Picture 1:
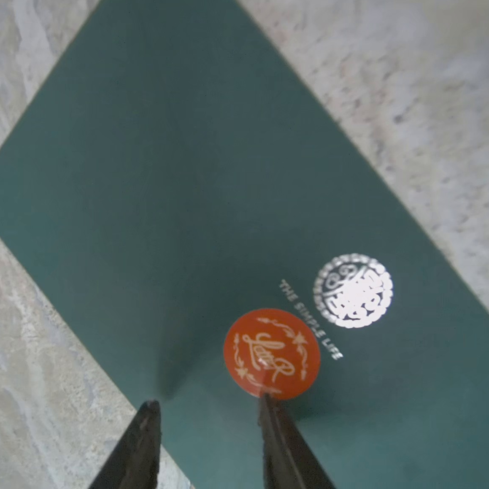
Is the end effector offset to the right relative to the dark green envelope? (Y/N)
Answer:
Y
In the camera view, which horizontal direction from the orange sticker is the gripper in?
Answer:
Left
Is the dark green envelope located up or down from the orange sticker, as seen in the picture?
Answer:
Up
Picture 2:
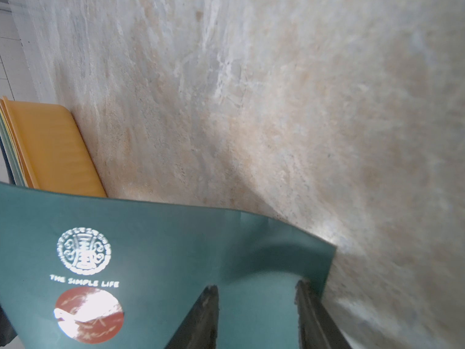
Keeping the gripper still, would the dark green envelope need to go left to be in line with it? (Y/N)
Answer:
N
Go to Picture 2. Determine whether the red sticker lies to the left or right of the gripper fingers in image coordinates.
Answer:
Left
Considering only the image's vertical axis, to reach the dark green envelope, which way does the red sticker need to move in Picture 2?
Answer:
Up
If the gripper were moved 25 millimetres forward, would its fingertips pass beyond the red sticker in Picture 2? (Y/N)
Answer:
Y
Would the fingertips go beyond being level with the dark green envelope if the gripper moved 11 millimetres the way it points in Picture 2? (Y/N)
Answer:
N
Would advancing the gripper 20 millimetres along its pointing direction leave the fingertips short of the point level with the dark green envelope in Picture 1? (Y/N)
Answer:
Y
